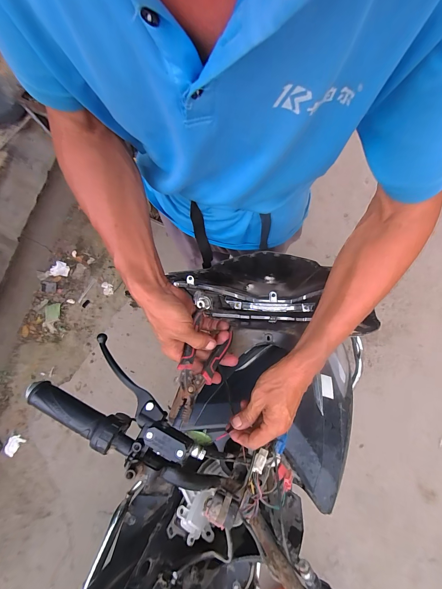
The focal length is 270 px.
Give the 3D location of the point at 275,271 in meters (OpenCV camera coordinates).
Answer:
(0.123, -0.048, 0.596)

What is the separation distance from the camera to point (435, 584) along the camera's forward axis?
42.01 inches

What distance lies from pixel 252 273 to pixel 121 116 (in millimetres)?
391

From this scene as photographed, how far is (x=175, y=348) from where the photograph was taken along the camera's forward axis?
0.39m

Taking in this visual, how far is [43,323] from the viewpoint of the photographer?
4.937 feet

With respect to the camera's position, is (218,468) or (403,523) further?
(403,523)

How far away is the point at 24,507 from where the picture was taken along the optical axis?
127.5cm

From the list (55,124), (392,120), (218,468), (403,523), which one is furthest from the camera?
(403,523)

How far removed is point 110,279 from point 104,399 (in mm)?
641

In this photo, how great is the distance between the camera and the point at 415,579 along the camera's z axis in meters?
1.10

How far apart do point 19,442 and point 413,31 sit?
1859 millimetres

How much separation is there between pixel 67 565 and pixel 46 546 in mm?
123

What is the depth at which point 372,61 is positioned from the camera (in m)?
0.20

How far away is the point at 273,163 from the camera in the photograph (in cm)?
30.4

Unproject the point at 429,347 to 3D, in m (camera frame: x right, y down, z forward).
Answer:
(1.137, 0.294, 1.409)

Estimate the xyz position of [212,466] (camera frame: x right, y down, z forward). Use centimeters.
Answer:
(-1.7, 38.1, 58.1)

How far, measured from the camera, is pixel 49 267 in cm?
159.0

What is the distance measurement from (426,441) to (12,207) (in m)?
2.29

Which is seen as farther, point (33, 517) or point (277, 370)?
point (33, 517)

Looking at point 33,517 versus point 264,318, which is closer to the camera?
point 264,318

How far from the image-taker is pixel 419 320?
1503 millimetres

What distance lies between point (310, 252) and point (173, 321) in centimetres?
130.0

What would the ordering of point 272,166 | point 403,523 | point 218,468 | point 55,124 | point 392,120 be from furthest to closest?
point 403,523, point 218,468, point 55,124, point 272,166, point 392,120
